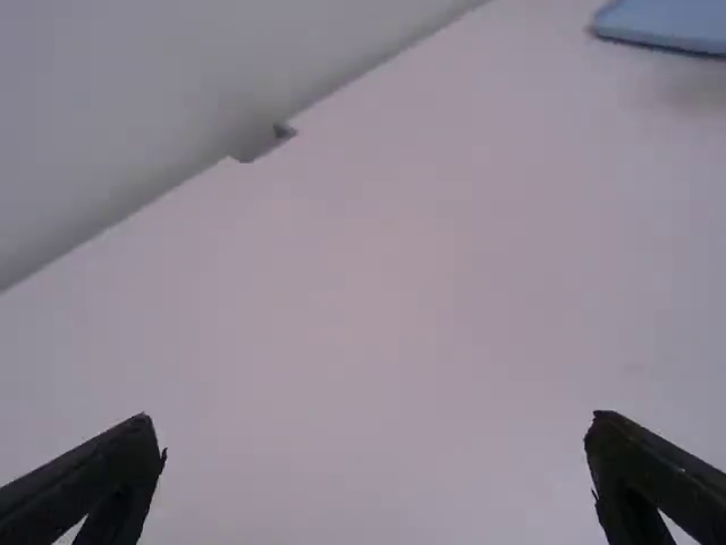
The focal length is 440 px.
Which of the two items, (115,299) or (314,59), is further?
(314,59)

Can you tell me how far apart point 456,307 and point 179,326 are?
7.19 inches

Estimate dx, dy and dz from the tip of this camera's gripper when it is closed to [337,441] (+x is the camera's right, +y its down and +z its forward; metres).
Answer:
(-0.019, 0.051, 0.136)

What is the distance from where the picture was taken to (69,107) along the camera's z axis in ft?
1.117

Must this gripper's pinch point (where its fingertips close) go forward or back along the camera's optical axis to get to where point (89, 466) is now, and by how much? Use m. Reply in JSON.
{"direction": "back", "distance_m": 0.023}

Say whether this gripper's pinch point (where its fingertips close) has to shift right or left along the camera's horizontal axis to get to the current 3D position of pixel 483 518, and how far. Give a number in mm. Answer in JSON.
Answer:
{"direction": "right", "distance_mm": 50}

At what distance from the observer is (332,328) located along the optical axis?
278mm

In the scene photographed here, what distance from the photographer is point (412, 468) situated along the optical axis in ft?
0.711

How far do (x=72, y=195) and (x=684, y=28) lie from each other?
62.7cm

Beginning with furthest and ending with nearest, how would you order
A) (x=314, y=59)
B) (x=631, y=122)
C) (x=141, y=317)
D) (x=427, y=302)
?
(x=314, y=59), (x=631, y=122), (x=141, y=317), (x=427, y=302)

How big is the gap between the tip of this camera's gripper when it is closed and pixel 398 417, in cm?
14.6

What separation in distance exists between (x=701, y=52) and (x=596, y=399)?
1.367ft

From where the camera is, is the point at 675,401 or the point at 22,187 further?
the point at 22,187

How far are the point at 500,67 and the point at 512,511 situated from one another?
43.9 cm

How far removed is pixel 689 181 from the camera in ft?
1.063

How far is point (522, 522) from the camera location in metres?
0.195

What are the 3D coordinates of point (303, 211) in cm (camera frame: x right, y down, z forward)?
(-5.6, -5.3, 35.8)

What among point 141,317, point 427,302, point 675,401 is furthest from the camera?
point 141,317

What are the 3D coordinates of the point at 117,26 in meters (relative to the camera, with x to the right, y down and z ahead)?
(-0.197, -0.193, 0.339)

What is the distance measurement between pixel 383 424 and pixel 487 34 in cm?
49.8

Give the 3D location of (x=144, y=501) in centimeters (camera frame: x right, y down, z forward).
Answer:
(-4.6, 4.5, 8.9)

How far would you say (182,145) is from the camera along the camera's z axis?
1.370ft

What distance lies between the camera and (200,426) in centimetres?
24.6

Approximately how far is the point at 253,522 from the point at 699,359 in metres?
0.243

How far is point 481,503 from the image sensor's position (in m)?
0.202

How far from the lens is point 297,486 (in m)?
0.218

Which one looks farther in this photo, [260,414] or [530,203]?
[530,203]
